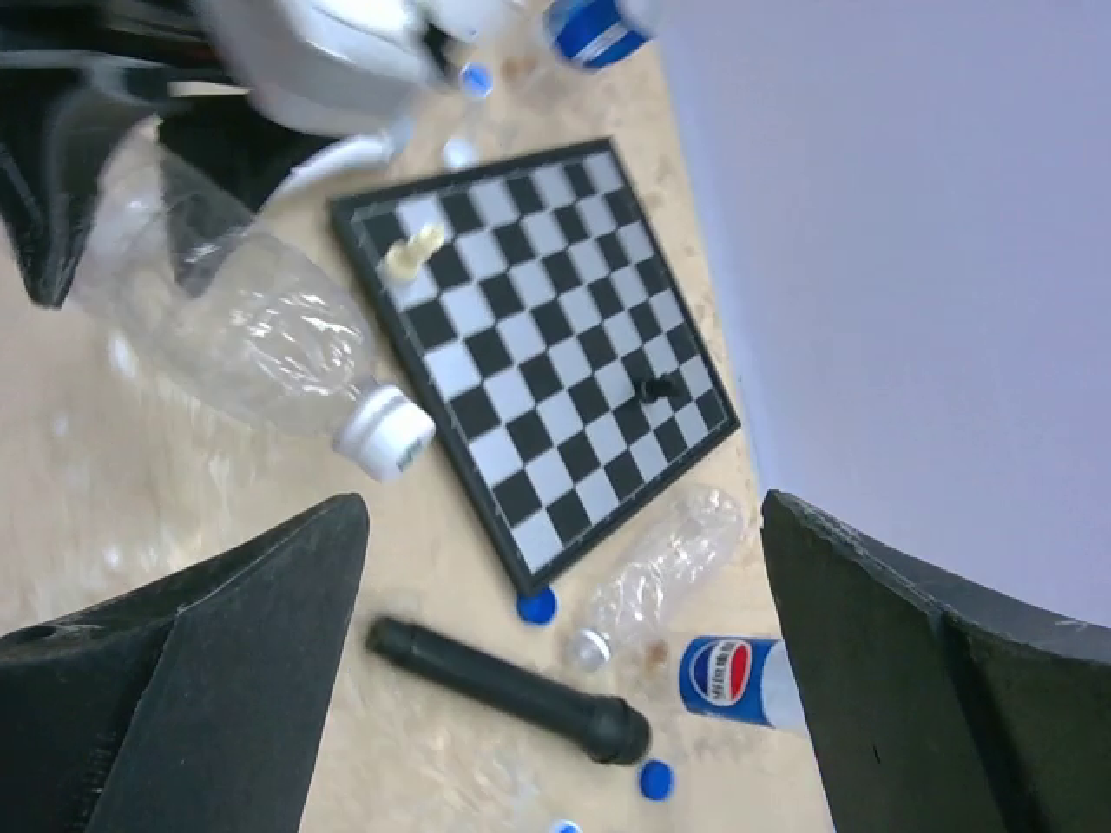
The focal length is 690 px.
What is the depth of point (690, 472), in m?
0.659
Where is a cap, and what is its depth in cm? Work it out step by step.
Location: (387, 429)
Edge pixels: (357, 464), (410, 403)
Size in pixels = sqrt((410 - 357)^2 + (464 - 403)^2) = 81 px
Physical size ≈ 2.9 cm
Depth = focal length * physical size / size in pixels = 690 * 2.9 / 81 = 24.7 cm
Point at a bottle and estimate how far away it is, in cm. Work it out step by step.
Location: (205, 294)
Edge pixels: (195, 394), (304, 257)
Size in pixels = sqrt((304 - 195)^2 + (394 - 257)^2) = 175 px
Physical size ≈ 6.1 cm
Depth = focal length * physical size / size in pixels = 690 * 6.1 / 175 = 24.1 cm
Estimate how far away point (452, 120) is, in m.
0.563
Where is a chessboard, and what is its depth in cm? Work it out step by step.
Location: (545, 311)
Edge pixels: (464, 170), (634, 510)
Size in pixels = sqrt((634 - 464)^2 + (510 - 170)^2) = 380 px
Physical size ≈ 30.8 cm
Depth = focal length * physical size / size in pixels = 690 * 30.8 / 380 = 55.9 cm
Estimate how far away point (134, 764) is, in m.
0.071
